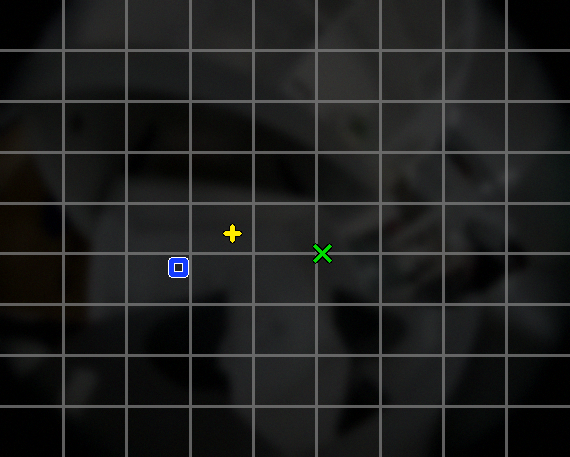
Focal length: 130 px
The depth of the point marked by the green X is 282mm.
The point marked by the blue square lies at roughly 146mm from the camera.
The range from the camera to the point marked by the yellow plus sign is 223mm.
